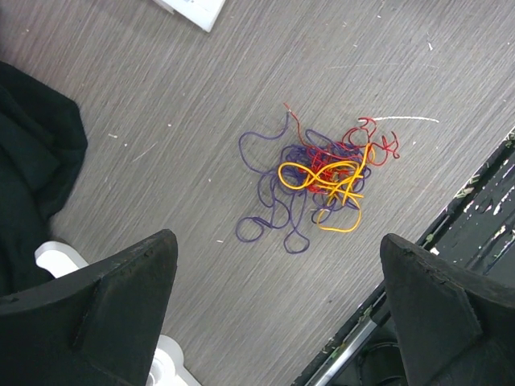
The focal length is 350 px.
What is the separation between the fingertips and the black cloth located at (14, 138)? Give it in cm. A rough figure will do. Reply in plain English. Straight-line range from the fingertips to the black cloth located at (14, 138): 31 centimetres.
